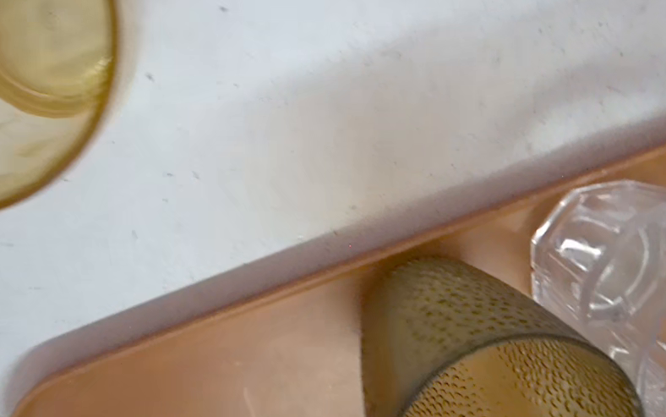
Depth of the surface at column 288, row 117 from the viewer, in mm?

221 millimetres

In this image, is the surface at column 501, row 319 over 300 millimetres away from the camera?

No

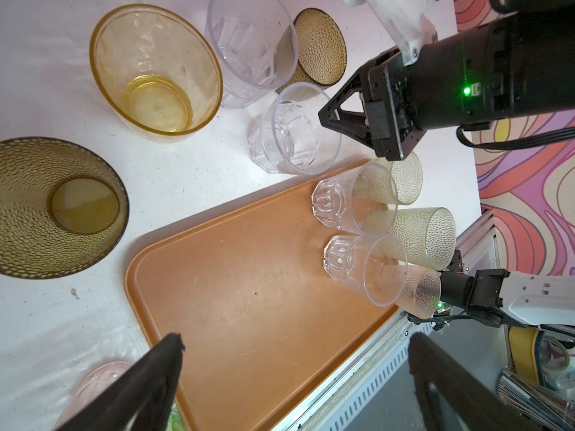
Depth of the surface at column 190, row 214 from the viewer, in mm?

271 millimetres

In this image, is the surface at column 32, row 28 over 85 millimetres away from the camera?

Yes

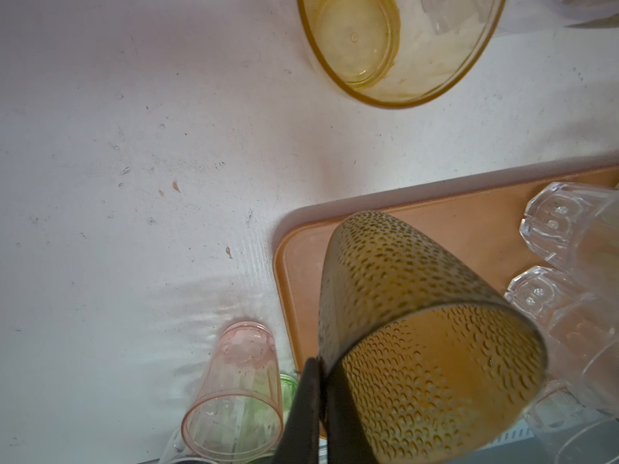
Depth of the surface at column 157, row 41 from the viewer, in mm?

167 millimetres

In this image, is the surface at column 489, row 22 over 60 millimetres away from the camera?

Yes

